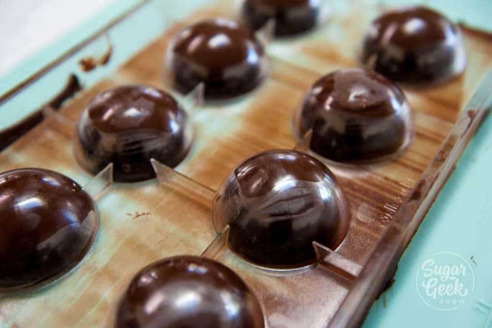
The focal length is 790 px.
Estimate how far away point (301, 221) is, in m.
0.183
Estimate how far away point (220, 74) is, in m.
0.234
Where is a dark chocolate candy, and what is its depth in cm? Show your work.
Position in the image: (281, 209)
Opposite edges: (213, 210), (347, 208)
Size in pixels = sqrt((347 - 213)**2 + (210 - 208)**2) = 134 px
Real size ~ 3.2 cm
Depth = focal length * real size / size in pixels = 790 * 3.2 / 134 = 18.9 cm
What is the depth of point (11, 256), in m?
0.181
